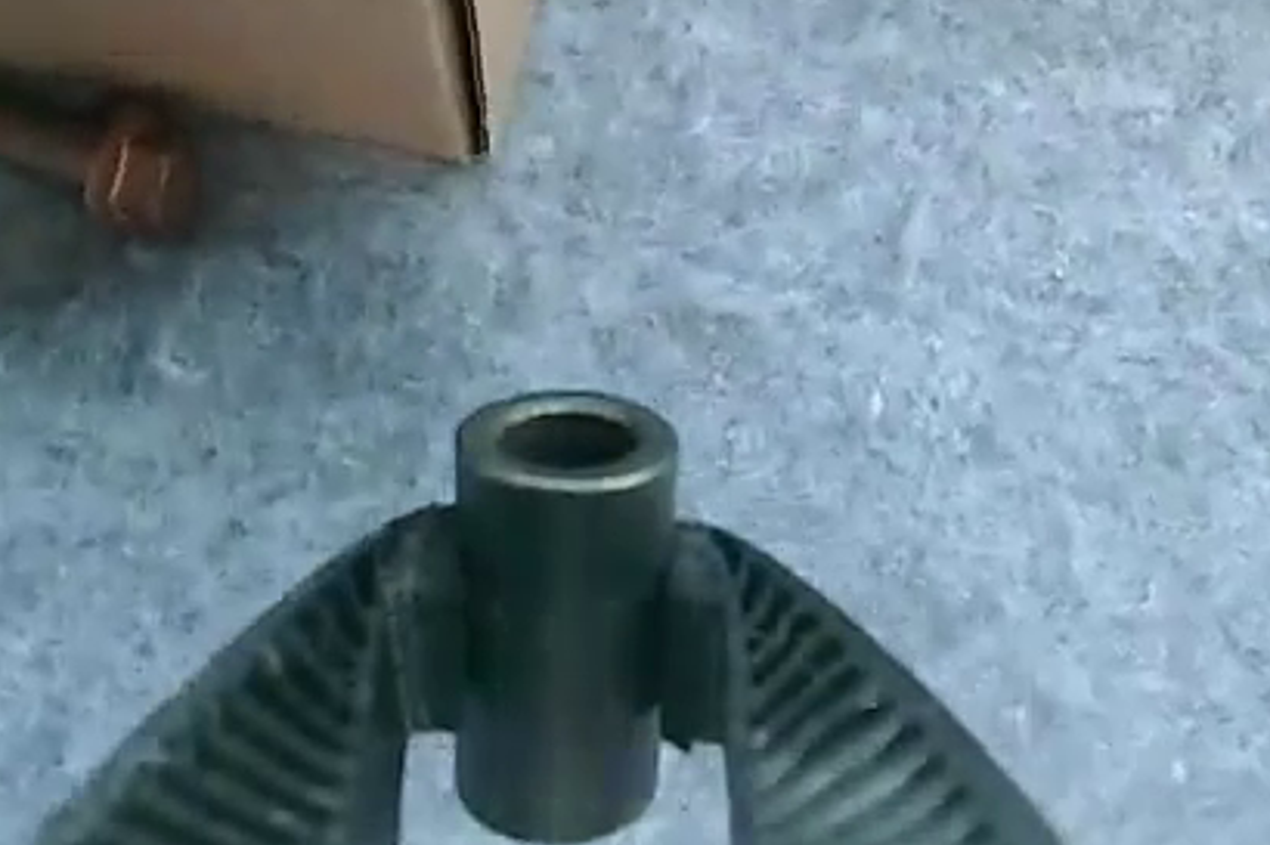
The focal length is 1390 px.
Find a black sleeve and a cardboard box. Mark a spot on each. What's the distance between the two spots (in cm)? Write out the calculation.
Black sleeve: pixel (556, 629), depth ≈ 11.5 cm
Cardboard box: pixel (116, 29), depth ≈ 17.0 cm
Gap across the image ≈ 8.5 cm
Depth gap = 17.0 - 11.5 = 5.5 cm
Straight-line distance = √(gap across the image² + depth gap²) = √(8.5² + 5.5²) = 10.1 cm
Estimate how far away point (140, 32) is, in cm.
17.1
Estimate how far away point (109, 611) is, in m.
0.180
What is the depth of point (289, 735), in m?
0.097
